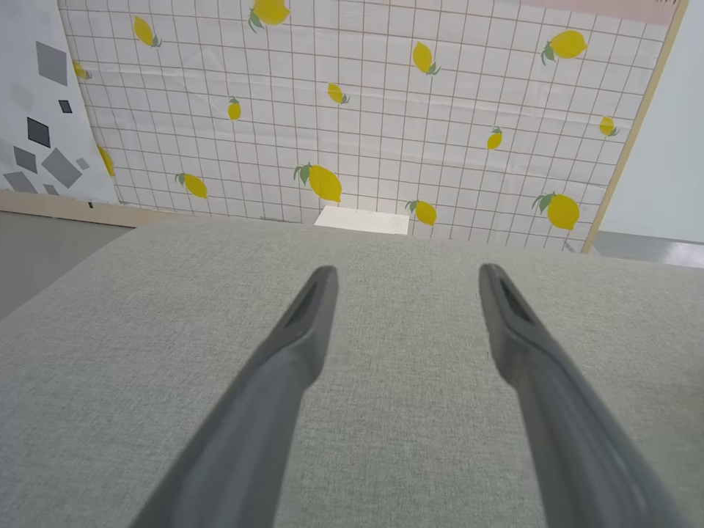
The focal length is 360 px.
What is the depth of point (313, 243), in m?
0.36
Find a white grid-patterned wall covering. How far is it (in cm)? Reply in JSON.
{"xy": [399, 140], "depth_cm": 79.8}
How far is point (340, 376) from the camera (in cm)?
22.5
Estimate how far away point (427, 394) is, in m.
0.22
